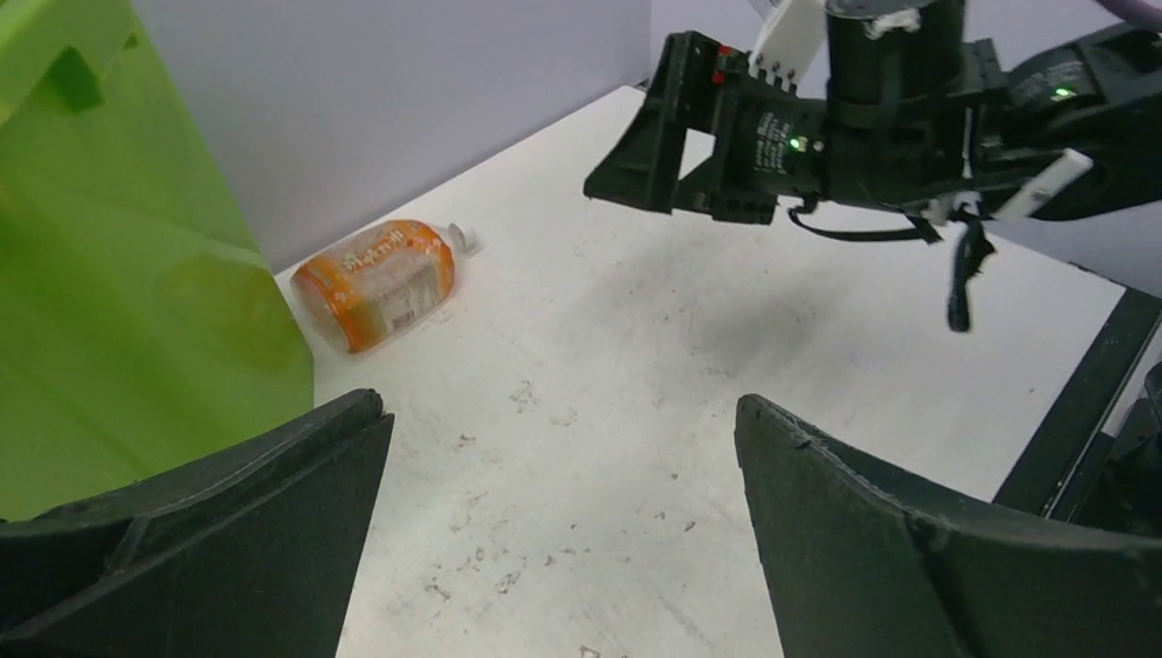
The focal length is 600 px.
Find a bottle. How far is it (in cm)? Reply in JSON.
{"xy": [373, 284], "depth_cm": 58.5}
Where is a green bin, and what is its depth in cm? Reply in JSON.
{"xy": [155, 355], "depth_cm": 31.2}
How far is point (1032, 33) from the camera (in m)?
0.583
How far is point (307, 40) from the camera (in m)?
0.599
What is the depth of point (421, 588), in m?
0.448
